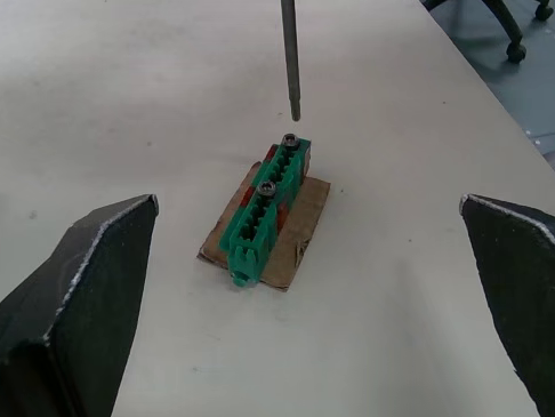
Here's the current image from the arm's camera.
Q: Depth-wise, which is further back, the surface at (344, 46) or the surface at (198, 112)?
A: the surface at (344, 46)
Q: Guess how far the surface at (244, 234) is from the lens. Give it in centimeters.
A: 12.5cm
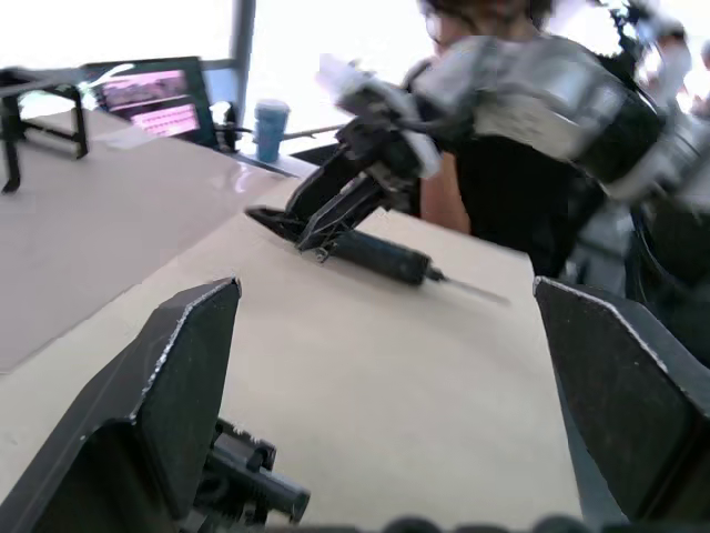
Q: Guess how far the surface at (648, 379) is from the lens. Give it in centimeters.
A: 6.5cm
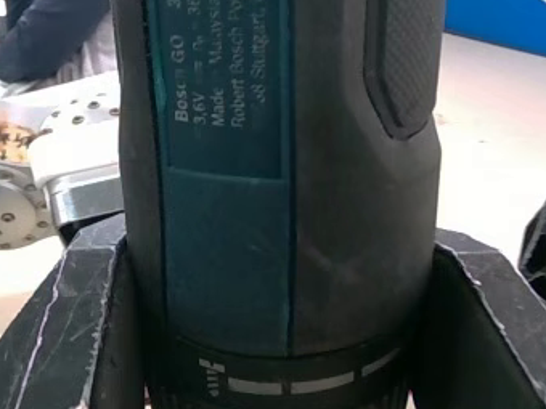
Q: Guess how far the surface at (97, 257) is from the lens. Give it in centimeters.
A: 7.5cm
